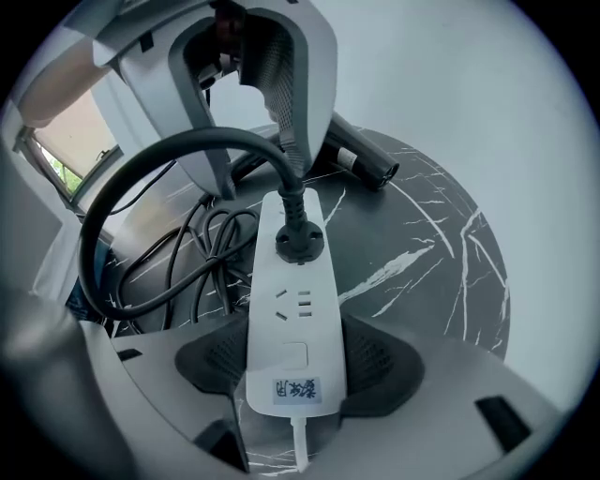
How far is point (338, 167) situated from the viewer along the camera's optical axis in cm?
23.1

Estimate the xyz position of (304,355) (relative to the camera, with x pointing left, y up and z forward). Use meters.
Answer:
(-0.003, -0.068, 0.071)

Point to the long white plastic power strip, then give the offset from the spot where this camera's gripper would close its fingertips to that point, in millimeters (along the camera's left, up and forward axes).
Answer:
[292,309], offset (-3, 9, -20)

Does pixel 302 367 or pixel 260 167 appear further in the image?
pixel 260 167

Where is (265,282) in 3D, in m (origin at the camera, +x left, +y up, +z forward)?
(0.023, -0.029, 0.096)

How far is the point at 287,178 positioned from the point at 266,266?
0.061 meters

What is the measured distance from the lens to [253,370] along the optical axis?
6.6 cm

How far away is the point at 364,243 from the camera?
148 millimetres

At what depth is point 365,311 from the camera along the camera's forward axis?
0.111 m

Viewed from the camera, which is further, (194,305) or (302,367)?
(194,305)

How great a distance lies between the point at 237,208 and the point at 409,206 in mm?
251

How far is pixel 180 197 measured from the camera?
0.745 ft

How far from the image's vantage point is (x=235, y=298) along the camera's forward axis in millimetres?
122

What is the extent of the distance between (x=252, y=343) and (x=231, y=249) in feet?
0.305

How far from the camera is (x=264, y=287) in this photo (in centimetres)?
9.5

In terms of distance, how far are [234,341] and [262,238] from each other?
0.074 metres

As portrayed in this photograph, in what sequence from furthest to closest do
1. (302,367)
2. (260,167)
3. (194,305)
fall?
(260,167), (194,305), (302,367)

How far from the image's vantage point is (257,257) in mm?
104
